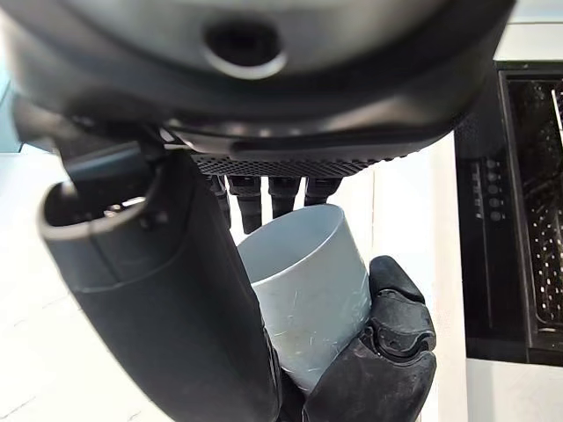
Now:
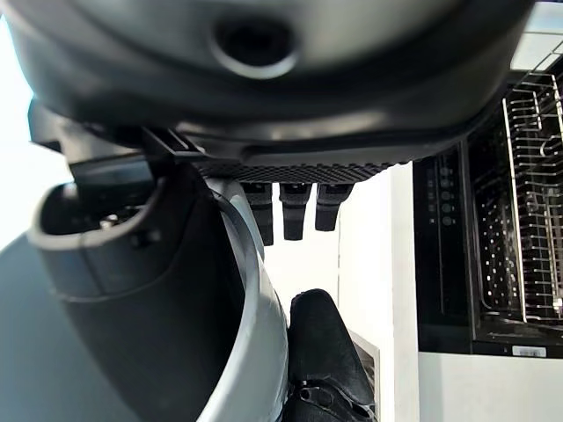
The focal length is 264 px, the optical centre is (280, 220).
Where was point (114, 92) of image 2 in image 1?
on the gripper
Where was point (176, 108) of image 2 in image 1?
on the gripper
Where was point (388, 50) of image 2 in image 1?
on the gripper
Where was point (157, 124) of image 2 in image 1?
on the gripper
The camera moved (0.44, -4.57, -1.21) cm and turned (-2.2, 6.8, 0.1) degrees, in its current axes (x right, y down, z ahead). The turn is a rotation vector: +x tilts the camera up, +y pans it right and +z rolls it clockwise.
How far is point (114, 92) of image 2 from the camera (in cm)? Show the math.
Same point in image 1: it moves with the camera, so can't triangulate
Estimated depth ≈ 4.6 cm
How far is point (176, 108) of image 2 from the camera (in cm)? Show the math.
Same point in image 1: it moves with the camera, so can't triangulate
Estimated depth ≈ 4.9 cm
